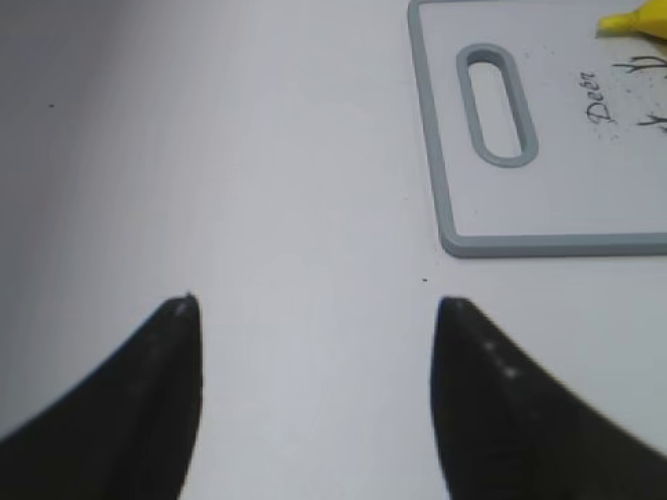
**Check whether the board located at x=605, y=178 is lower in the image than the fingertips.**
no

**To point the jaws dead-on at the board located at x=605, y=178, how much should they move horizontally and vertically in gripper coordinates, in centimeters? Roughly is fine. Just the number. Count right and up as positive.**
18, -8

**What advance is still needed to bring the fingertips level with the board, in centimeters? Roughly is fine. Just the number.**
28

